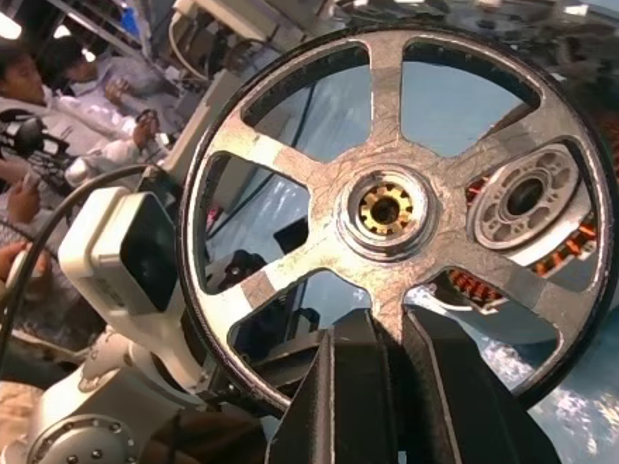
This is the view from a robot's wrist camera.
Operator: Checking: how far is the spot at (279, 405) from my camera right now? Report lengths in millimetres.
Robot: About 98 mm
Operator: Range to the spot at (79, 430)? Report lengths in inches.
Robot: About 9.9 in
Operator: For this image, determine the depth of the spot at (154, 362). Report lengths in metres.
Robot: About 0.248 m
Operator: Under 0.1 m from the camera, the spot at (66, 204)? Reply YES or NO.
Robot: NO
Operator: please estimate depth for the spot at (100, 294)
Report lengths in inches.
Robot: About 7.8 in
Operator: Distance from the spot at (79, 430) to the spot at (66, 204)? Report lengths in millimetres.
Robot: About 105 mm
